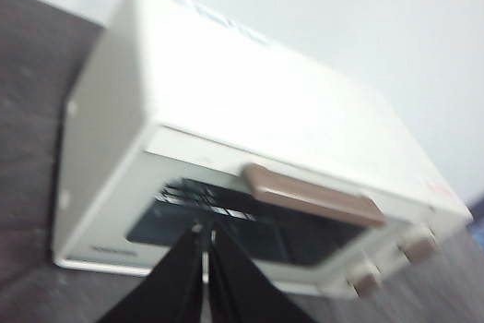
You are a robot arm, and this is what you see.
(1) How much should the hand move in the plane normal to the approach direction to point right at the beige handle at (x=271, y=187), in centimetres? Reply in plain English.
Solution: The alignment correction needed for the beige handle at (x=271, y=187) in the gripper's own frame is 4.2 cm to the right and 6.0 cm down.
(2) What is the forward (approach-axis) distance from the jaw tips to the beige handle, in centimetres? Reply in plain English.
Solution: Along where the gripper points, the separation between its tips and the beige handle is 14.2 cm.
